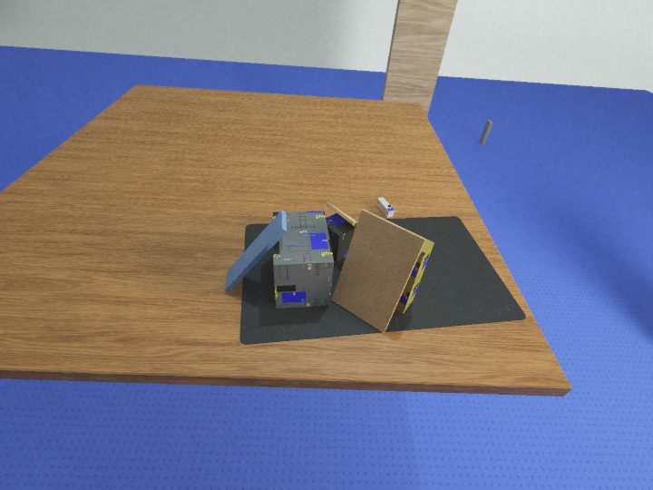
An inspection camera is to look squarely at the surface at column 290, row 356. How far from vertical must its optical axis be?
About 0°.

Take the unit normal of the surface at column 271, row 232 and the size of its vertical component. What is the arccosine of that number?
About 53°.

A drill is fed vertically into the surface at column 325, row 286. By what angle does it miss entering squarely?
About 90°.

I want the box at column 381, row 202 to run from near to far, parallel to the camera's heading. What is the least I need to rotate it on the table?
About 25°.

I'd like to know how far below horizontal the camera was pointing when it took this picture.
About 43°.

